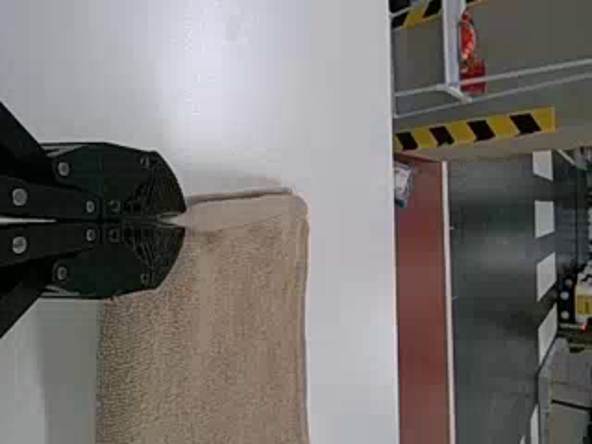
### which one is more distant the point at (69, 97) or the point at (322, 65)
The point at (322, 65).

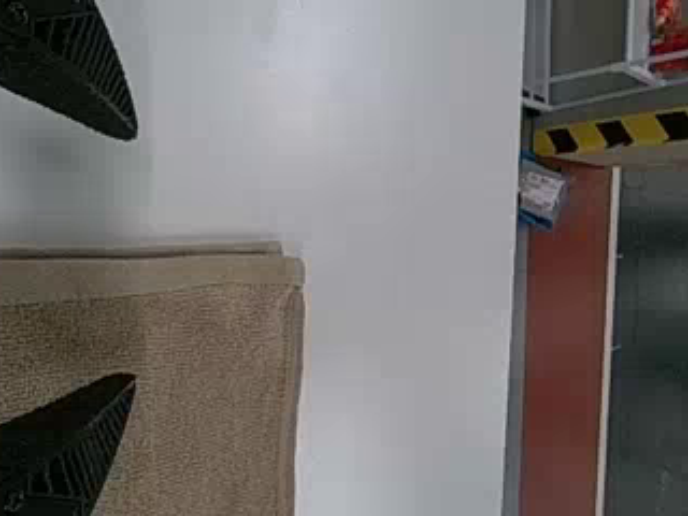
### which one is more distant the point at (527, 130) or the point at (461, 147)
The point at (527, 130).

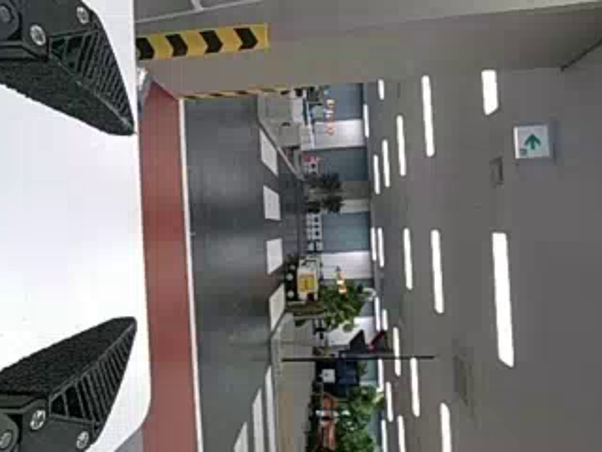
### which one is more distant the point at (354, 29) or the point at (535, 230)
The point at (535, 230).

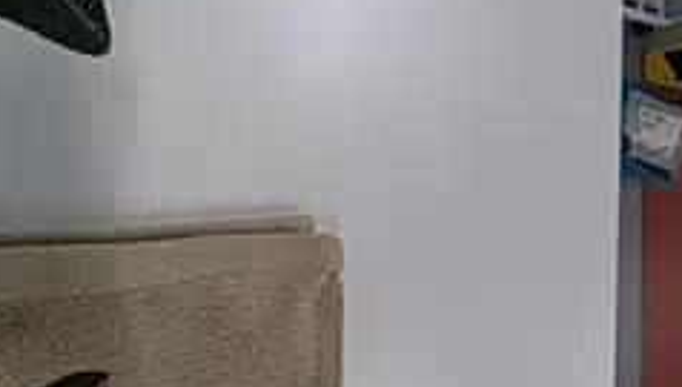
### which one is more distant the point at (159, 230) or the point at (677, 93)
The point at (677, 93).

